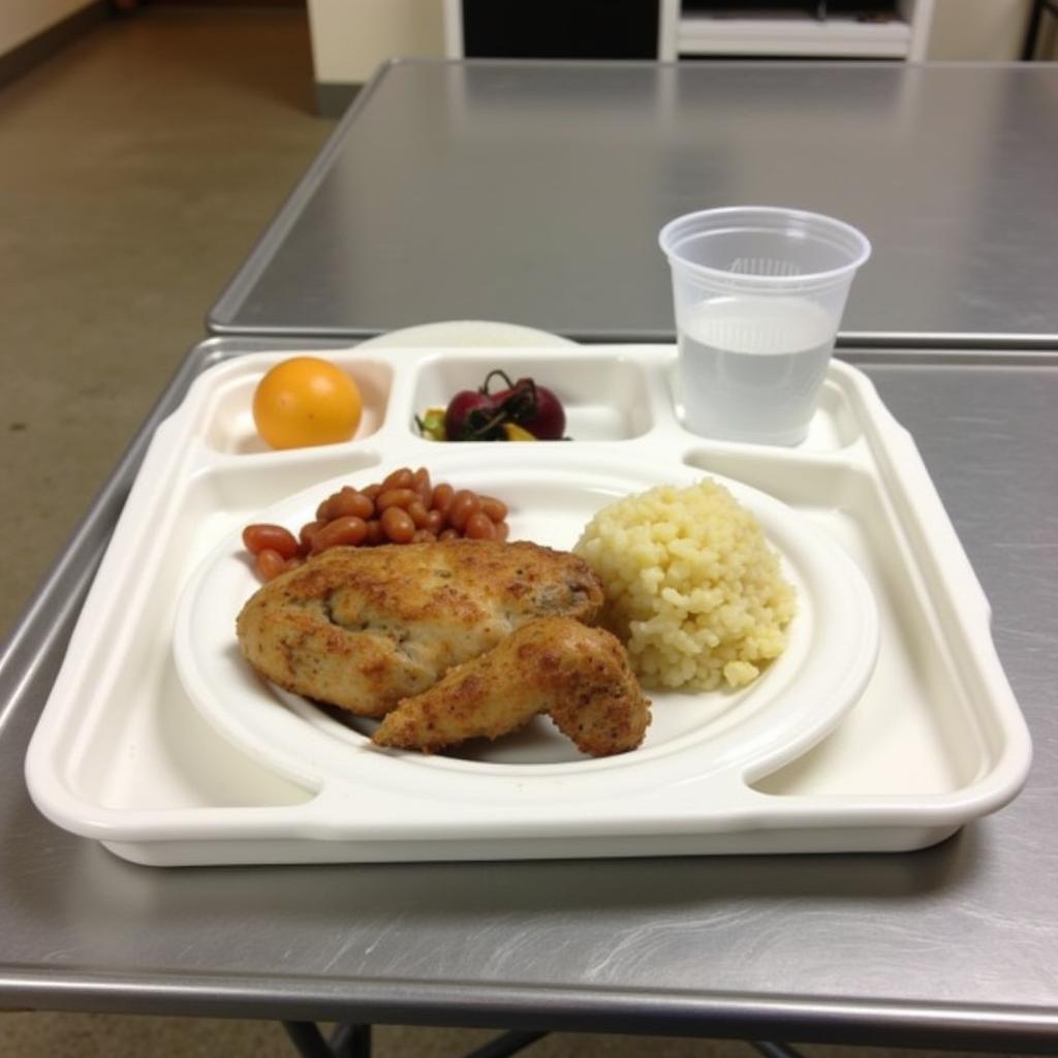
- Could you tell me how long the clear plastic cup is in the real world in centimeters?
- 10.3 cm
- The orange fruit or the white plate near (539, 756): which one is nearer the camera?
- the white plate
- I want to know how far the clear plastic cup is from the camera. (Unit: centimeters)
- 74.6 cm
- the clear plastic cup, width
(Unit: centimeters)
- 7.2 cm
- What's the orange fruit's width in centimeters?
- 4.9 cm
- What would the white plate near (539, 756) measure tip to tip in centimeters?
- 23.2 cm
